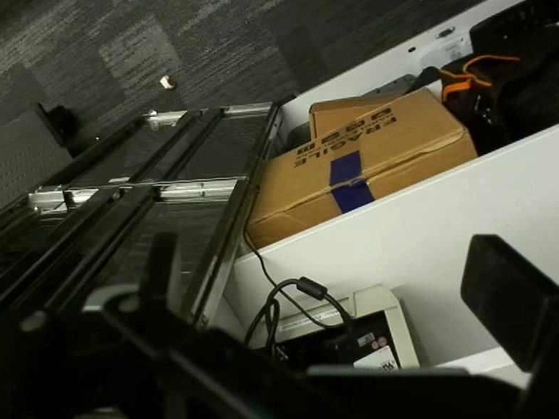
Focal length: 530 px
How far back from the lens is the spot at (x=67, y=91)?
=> roughly 69.9in
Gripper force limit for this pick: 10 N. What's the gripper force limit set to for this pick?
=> The gripper force limit is 10 N.
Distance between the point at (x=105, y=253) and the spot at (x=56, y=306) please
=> roughly 5.6in
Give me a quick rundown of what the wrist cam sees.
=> Open white drawers or bins sit beside a black and metal frame on dark grey carpet tile. One compartment holds cardboard boxes and some dark items with an orange cord, and the one nearer the camera has a beige and black device with a dark cable. Dark gripper parts block some of the bottom and right side of the view.
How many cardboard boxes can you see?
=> Two cardboard boxes.
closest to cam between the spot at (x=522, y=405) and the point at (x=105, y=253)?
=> the spot at (x=522, y=405)
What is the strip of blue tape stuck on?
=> The blue tape is on the larger cardboard box in the white drawer.
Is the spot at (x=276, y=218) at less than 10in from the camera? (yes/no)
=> no
